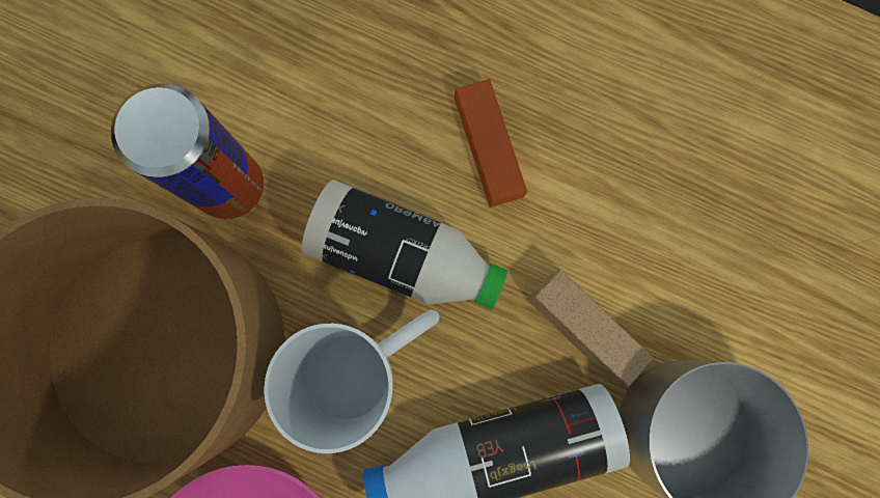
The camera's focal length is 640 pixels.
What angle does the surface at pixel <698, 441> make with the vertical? 90°
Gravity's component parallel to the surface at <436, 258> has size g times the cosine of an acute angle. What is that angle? 90°
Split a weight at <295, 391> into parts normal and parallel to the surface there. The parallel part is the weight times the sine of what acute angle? 86°
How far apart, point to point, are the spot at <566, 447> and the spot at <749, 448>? 152 mm
